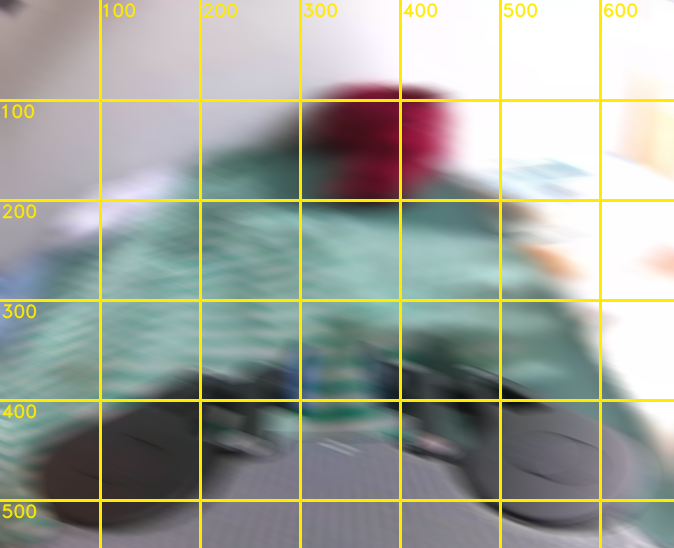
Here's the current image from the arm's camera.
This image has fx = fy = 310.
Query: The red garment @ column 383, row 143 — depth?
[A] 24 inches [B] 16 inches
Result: [B]
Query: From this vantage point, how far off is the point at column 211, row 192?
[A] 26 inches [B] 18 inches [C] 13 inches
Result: [B]
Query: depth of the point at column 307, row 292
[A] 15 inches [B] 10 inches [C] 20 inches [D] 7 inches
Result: [B]
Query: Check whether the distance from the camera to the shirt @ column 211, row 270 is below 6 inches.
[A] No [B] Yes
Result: [A]
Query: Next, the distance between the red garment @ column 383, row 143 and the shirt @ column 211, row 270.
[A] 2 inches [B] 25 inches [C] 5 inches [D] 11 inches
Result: [D]
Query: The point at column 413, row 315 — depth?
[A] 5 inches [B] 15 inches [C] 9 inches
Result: [C]
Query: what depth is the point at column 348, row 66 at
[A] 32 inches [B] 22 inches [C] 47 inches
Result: [B]
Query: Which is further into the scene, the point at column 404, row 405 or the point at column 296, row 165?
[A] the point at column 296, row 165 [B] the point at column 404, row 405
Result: [A]
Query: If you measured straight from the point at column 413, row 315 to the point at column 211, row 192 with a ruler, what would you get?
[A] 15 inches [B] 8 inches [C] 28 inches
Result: [A]
